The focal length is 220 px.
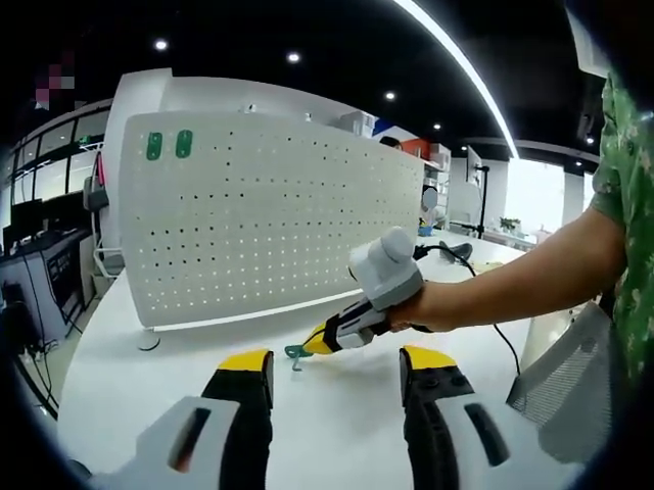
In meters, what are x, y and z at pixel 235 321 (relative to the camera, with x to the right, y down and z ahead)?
(-0.184, 0.135, 0.363)

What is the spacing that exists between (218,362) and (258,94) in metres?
3.08

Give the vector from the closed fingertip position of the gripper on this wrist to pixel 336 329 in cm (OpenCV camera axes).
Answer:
(0.8, 4.9, 13.3)

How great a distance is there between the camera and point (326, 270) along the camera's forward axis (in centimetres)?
46.3

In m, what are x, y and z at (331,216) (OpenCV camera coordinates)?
(-0.002, -0.066, 0.434)

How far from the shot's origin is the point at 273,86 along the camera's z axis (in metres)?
2.28

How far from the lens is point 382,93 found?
277.1cm

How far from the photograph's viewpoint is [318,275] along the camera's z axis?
45.3 cm

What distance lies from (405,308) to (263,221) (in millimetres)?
266

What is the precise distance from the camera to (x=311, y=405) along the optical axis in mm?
210

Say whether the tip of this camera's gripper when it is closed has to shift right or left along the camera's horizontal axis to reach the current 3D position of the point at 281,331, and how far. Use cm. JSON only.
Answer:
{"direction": "left", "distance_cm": 8.8}

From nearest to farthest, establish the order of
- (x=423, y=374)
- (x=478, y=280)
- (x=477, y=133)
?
(x=423, y=374)
(x=478, y=280)
(x=477, y=133)

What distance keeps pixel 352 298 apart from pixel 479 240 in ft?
5.46

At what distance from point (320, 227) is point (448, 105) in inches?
160.25

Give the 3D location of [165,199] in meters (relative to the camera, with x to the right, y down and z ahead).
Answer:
(-0.256, -0.076, 0.250)

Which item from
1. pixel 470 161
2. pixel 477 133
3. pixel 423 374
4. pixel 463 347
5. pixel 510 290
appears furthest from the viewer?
pixel 477 133

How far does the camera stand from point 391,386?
245 mm

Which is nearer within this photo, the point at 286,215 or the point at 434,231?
the point at 286,215

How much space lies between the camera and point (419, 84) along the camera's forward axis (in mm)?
2409

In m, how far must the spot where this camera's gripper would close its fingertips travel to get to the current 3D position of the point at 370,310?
0.13

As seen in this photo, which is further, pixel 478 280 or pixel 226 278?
pixel 226 278

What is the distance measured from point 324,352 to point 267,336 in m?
0.13

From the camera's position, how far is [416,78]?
7.434ft

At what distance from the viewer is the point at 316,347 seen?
10.27 inches

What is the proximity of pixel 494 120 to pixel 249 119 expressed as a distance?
15.717ft

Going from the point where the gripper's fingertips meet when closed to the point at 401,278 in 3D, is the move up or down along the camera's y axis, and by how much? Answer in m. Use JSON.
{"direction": "up", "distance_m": 0.021}

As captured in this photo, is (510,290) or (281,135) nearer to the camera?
(510,290)
